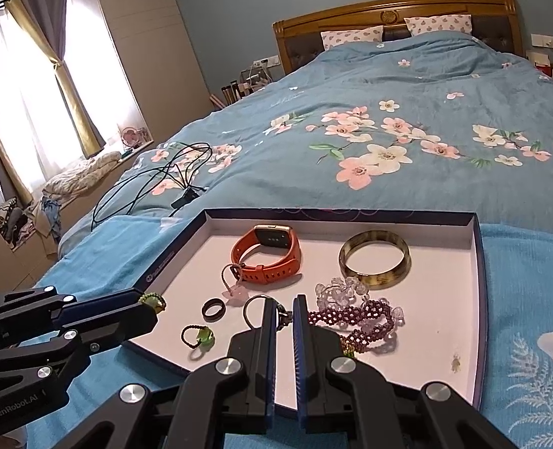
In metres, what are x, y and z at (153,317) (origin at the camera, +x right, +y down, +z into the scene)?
(-0.067, 0.050, 0.151)

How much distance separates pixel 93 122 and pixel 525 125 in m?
2.75

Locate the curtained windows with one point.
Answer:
(15, 97)

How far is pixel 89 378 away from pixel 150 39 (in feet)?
9.13

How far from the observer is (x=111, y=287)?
1.097ft

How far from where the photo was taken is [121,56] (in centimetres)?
198.1

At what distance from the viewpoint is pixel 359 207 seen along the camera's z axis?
45.3 cm

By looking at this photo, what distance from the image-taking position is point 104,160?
205.8 centimetres

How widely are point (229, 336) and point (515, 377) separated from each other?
0.22 meters

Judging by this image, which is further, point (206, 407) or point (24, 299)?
point (24, 299)

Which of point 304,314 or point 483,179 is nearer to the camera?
point 304,314

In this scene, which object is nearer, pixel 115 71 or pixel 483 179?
pixel 483 179

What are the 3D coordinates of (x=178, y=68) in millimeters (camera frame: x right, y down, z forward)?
(-913, -1452, 2477)

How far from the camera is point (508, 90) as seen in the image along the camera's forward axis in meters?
0.78

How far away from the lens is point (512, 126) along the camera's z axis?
23.25 inches

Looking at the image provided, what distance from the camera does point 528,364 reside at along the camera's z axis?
0.434ft

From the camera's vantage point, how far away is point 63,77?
6.041 ft

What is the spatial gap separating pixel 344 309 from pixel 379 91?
905 mm
